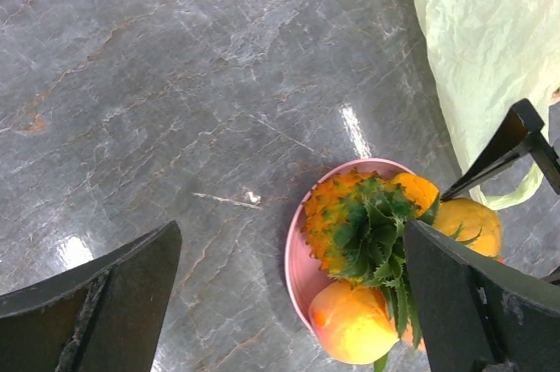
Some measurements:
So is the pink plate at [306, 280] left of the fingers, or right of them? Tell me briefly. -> The pink plate at [306, 280]? right.
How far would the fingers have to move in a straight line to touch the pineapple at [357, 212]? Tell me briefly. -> My estimate: 16.2cm.
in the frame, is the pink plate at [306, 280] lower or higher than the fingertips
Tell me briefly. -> The pink plate at [306, 280] is lower in the frame.
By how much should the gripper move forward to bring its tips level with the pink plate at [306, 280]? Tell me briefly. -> About 9.2cm, forward only.
